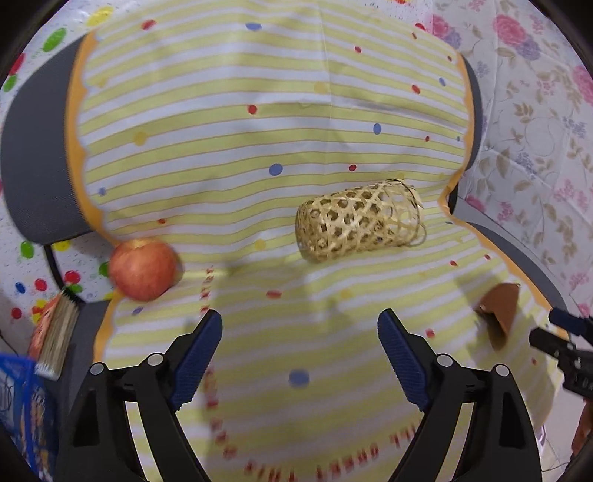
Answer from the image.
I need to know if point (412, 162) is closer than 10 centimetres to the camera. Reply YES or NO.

NO

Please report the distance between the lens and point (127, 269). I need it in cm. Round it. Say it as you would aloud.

nineteen centimetres

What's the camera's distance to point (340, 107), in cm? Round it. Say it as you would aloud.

twenty-one centimetres

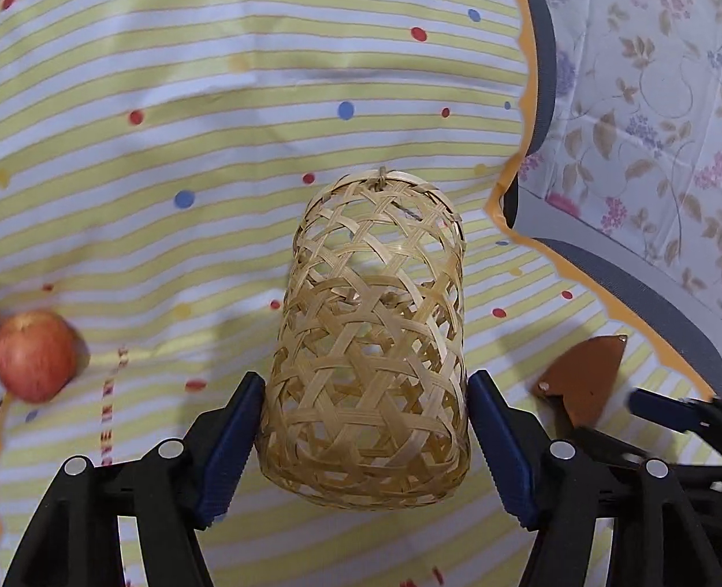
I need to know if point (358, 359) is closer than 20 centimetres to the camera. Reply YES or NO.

YES

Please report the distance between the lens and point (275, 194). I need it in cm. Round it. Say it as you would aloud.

twenty-six centimetres

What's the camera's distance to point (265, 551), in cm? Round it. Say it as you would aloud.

thirteen centimetres

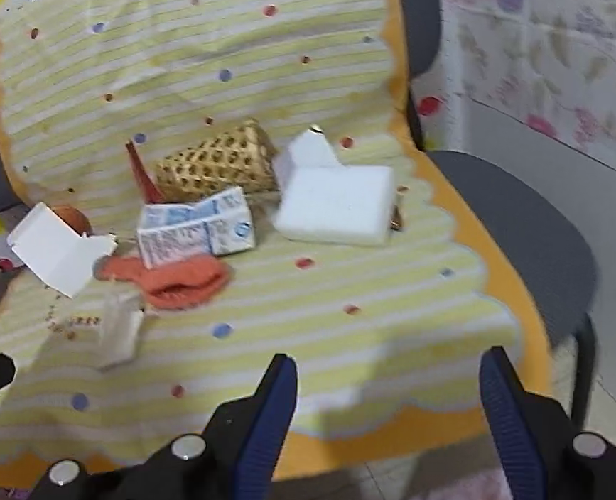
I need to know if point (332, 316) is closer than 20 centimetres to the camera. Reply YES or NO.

NO

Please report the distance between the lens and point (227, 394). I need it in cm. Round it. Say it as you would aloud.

twenty-eight centimetres

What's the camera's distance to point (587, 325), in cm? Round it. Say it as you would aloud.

twenty-eight centimetres

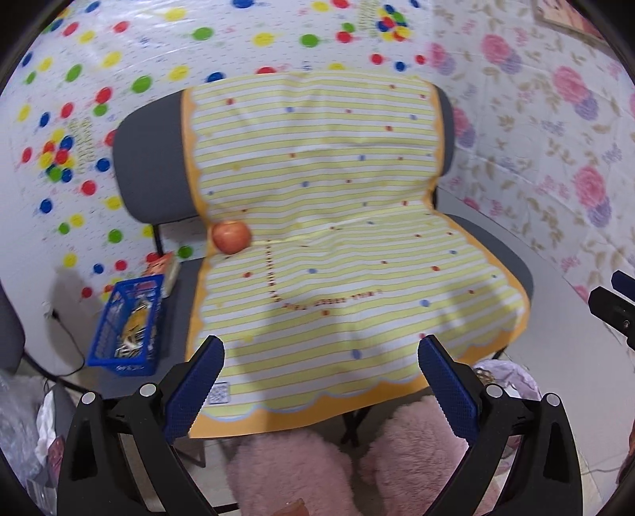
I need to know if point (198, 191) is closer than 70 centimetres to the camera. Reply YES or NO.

YES

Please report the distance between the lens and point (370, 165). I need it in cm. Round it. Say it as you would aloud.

forty-nine centimetres

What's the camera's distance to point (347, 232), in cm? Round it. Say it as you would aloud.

fifty-one centimetres

